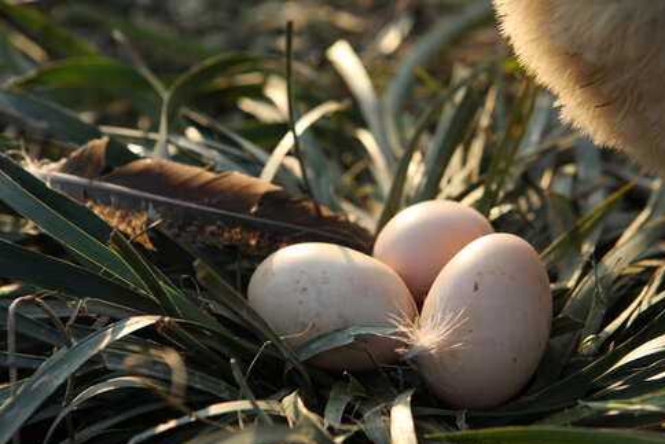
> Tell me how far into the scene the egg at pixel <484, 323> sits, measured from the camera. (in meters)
0.324 m
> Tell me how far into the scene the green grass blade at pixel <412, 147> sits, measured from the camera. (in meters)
0.413 m
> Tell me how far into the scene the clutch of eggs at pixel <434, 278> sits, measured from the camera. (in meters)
0.357 m
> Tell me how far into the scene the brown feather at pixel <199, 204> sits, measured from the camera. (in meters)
0.380 m
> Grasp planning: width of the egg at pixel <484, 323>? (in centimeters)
4.0 cm
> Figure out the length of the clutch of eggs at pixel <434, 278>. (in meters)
0.096 m
